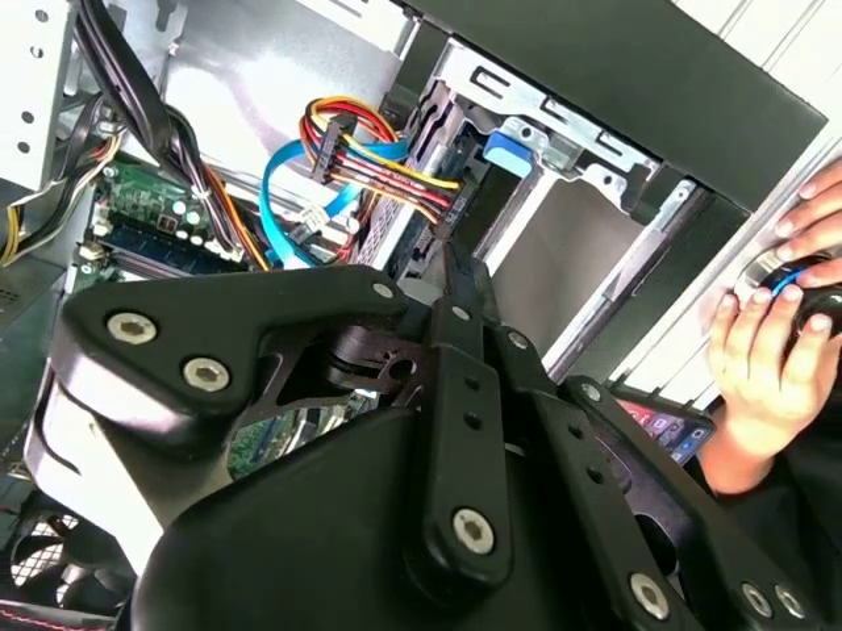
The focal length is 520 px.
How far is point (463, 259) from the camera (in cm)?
15.6
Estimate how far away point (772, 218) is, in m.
0.380
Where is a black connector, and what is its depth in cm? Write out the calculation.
Location: (340, 125)
Edges: (314, 179), (347, 114)
Apparent size = √((347 − 314)² + (179 − 114)²) = 73 px
True size ≈ 2.5 cm
Depth = focal length × true size ÷ apparent size = 520 × 2.5 ÷ 73 = 17.8 cm
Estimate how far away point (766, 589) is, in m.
0.082
